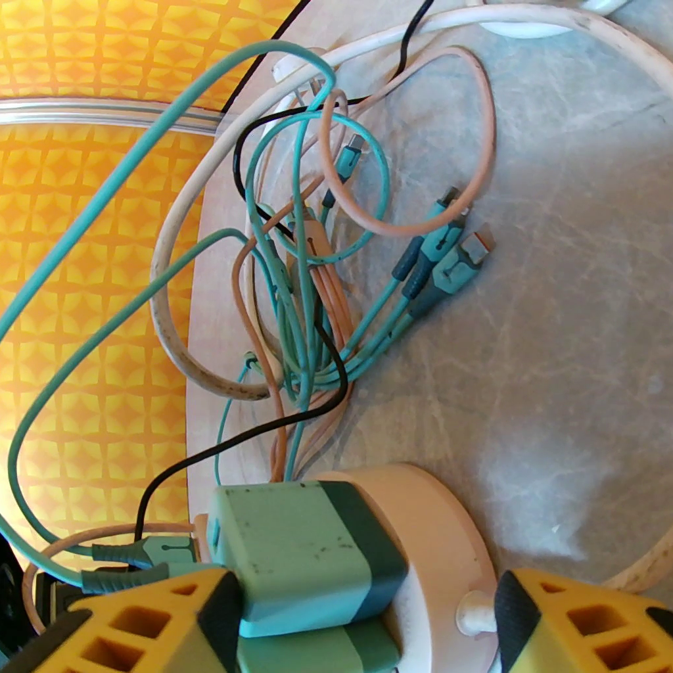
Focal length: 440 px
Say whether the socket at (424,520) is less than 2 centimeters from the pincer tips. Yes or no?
no
